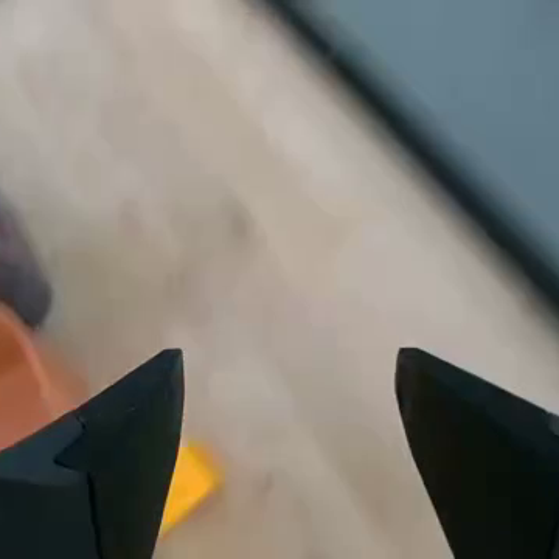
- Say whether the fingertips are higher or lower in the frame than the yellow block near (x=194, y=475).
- higher
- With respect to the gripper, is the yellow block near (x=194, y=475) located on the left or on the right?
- left
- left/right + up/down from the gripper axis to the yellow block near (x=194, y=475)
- left by 0.035 meters / down by 0.139 meters
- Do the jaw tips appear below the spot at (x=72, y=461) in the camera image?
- no
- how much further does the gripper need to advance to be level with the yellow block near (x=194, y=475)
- 0.123 meters
